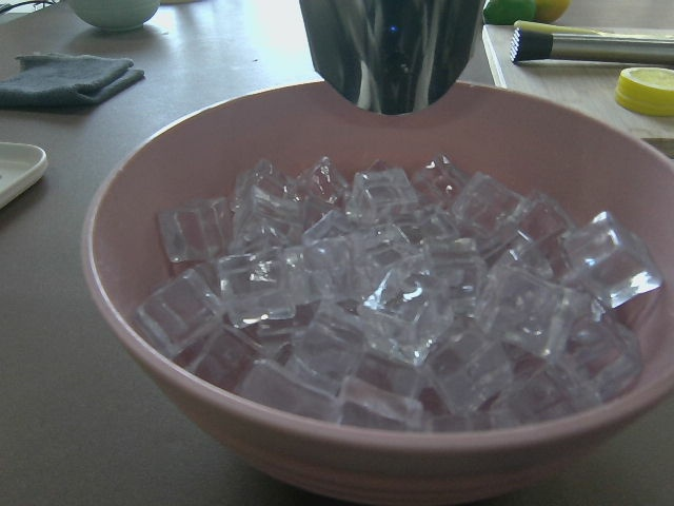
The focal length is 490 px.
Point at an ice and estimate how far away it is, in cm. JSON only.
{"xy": [195, 229], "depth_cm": 19.9}
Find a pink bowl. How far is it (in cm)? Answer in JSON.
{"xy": [528, 141], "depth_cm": 22.7}
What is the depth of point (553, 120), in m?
0.216
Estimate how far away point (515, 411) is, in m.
0.137
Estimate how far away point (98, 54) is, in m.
0.606
